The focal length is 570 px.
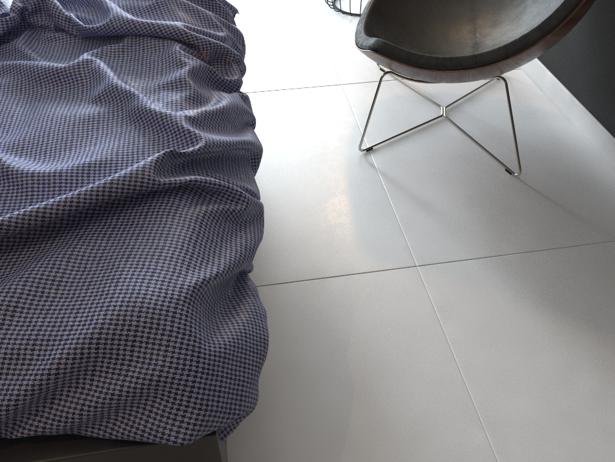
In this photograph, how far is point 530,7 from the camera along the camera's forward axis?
2089 millimetres

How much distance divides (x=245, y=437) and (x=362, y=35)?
1.38 m

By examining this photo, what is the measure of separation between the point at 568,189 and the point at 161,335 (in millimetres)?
1594

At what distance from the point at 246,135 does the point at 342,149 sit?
0.72 meters

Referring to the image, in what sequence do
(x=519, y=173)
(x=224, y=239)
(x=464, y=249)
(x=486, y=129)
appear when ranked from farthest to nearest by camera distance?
(x=486, y=129) → (x=519, y=173) → (x=464, y=249) → (x=224, y=239)

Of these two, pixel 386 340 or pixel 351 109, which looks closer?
pixel 386 340

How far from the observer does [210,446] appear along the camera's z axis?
108cm

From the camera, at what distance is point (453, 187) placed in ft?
6.65

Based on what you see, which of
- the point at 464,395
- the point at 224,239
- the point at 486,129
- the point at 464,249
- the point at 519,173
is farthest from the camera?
the point at 486,129

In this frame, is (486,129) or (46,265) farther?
(486,129)

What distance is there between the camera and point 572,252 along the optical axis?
182cm

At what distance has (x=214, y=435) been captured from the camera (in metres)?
1.05

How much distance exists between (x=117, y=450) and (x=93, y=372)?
0.48 ft

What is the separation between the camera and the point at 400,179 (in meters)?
2.06

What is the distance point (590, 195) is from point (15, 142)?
1.82 metres

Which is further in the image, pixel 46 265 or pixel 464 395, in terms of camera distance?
pixel 464 395

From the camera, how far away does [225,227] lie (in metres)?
1.24

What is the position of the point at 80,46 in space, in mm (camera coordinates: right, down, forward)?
(-675, -547, 1647)

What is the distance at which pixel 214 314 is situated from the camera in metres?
1.13

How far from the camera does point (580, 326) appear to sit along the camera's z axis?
1.62 meters

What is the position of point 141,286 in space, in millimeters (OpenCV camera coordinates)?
(-300, 99, 1036)

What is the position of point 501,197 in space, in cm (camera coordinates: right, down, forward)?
(67, -12, 199)

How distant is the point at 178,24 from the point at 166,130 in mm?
427
